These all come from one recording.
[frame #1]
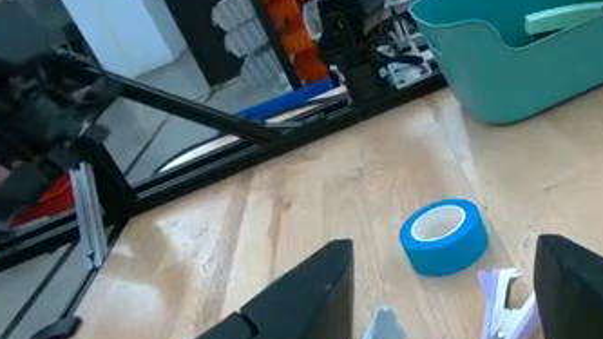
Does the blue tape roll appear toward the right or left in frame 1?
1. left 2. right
2
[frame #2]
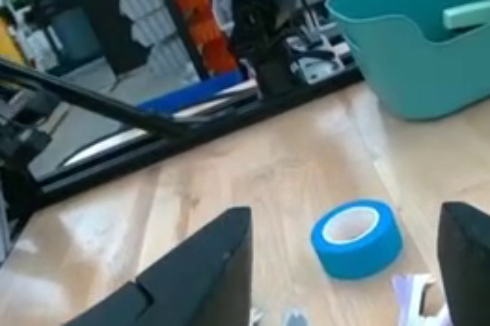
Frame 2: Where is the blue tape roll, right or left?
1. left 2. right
2
